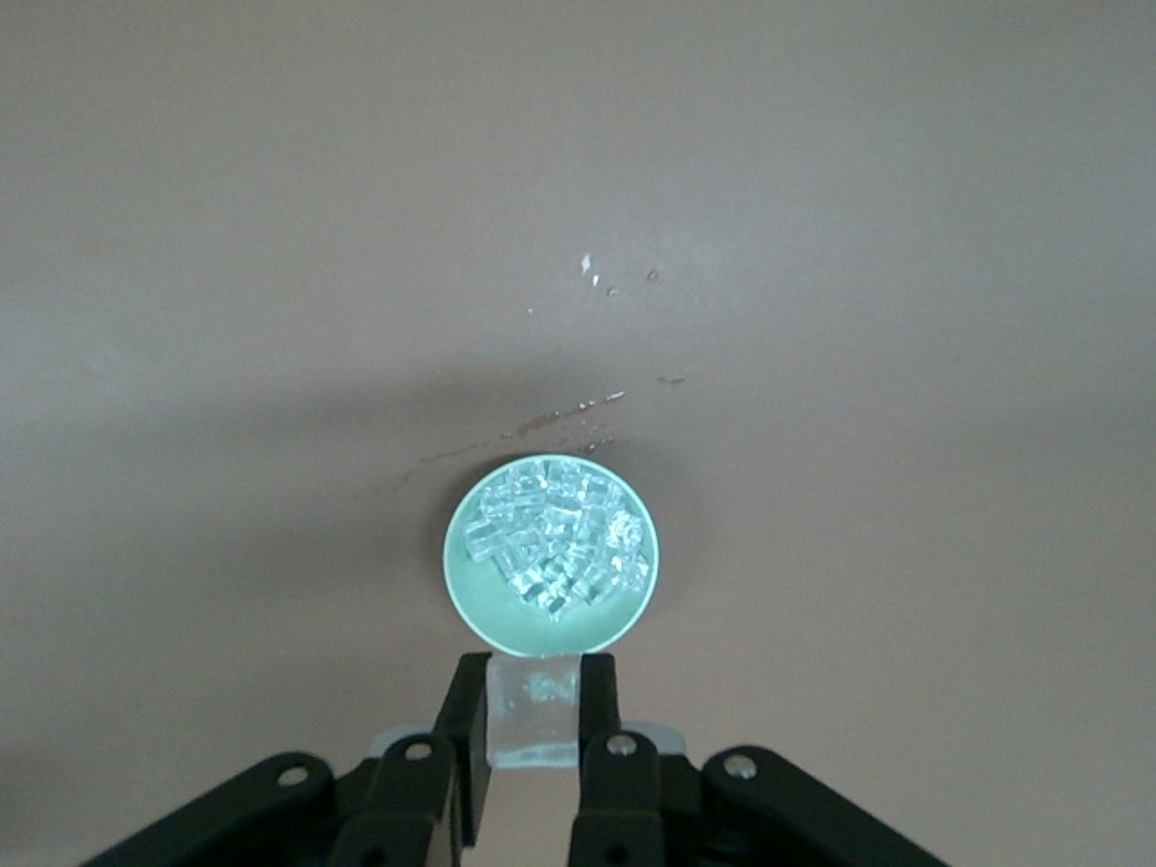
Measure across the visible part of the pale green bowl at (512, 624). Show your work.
Physical span ≈ 13.2 cm
Edges: (445, 564), (655, 544)
Span in pixels = sqrt((655 - 445)^2 + (564 - 544)^2) = 211 px
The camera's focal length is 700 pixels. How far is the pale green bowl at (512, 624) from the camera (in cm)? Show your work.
Depth = focal length * physical span / span in pixels = 700 * 13.2 / 211 = 43.8 cm
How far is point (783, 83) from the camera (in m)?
0.447
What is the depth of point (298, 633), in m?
0.487
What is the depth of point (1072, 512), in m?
0.503
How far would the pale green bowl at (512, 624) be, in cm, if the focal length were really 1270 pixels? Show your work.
Depth = focal length * physical span / span in pixels = 1270 * 13.2 / 211 = 79.5 cm
